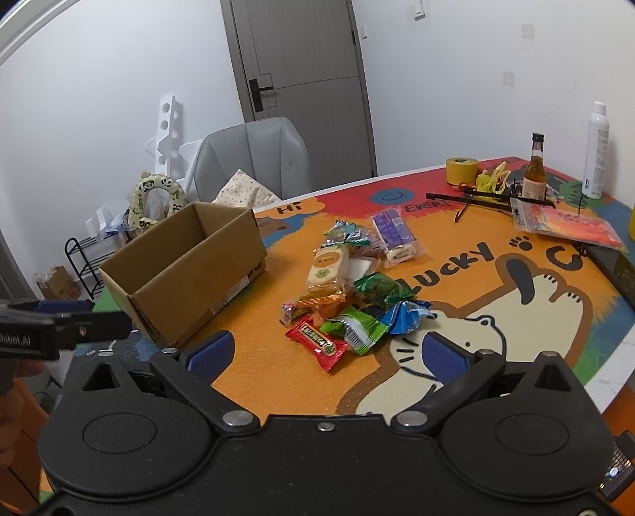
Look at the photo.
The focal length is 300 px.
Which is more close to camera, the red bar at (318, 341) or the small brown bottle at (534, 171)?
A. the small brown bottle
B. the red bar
B
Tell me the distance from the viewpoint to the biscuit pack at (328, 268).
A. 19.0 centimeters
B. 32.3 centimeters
B
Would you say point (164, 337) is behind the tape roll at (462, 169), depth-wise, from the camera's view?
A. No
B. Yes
A
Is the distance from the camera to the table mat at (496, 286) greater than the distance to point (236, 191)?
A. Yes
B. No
B
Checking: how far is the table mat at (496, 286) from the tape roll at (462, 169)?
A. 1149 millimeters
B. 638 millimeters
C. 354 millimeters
C
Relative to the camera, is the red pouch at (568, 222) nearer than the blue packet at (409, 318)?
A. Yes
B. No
B
